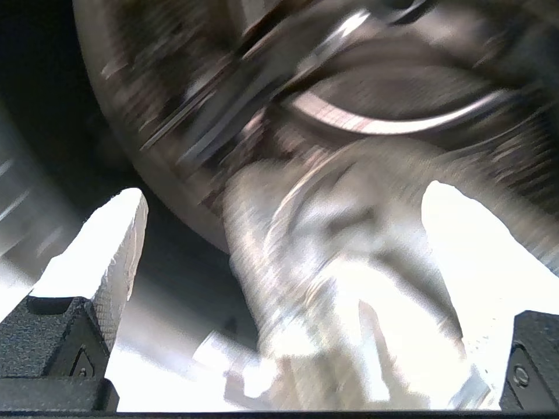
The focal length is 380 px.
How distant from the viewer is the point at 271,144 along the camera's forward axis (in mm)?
627

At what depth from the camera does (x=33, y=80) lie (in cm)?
24.1

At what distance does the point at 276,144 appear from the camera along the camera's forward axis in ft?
2.06

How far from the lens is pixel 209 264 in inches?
14.23

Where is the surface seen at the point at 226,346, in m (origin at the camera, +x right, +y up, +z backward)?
(-0.053, -0.136, -0.368)

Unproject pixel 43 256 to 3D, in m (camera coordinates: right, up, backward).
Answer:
(-0.206, -0.041, -0.313)

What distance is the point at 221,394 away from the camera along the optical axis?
0.35 m

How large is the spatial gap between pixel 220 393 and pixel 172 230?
0.16 meters

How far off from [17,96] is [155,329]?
0.23 metres

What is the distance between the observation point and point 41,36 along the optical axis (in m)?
0.24

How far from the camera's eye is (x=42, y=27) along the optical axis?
24.2cm

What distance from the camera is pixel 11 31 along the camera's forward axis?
0.728 ft

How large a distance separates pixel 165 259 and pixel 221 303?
2.63 inches

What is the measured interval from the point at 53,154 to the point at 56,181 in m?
0.02

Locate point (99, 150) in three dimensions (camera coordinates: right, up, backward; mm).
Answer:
(-147, 48, -296)

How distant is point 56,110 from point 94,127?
1.31 inches

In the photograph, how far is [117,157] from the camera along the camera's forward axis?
312 mm
